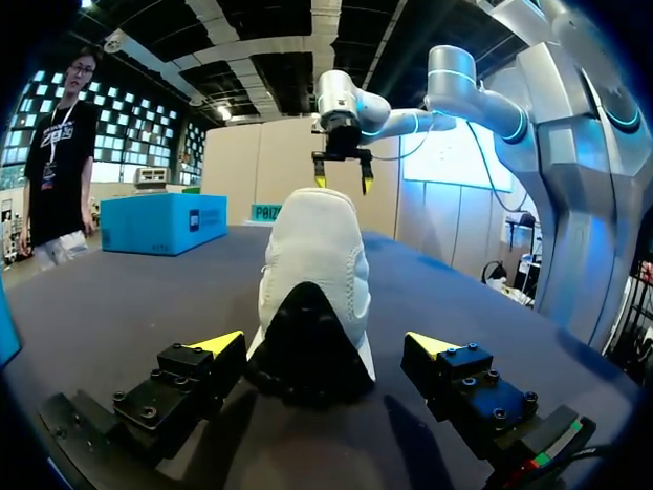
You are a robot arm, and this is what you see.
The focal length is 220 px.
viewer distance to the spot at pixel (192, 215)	48.5 centimeters
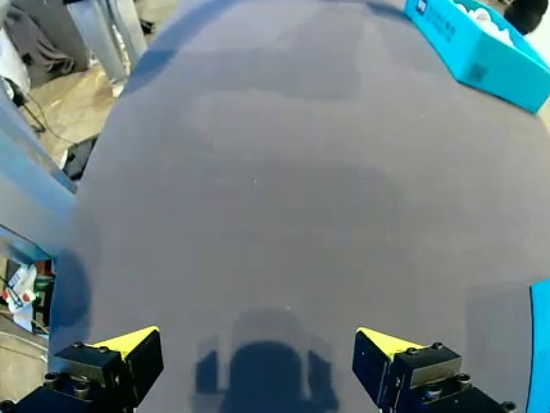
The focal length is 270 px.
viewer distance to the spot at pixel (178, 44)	46.1 centimeters
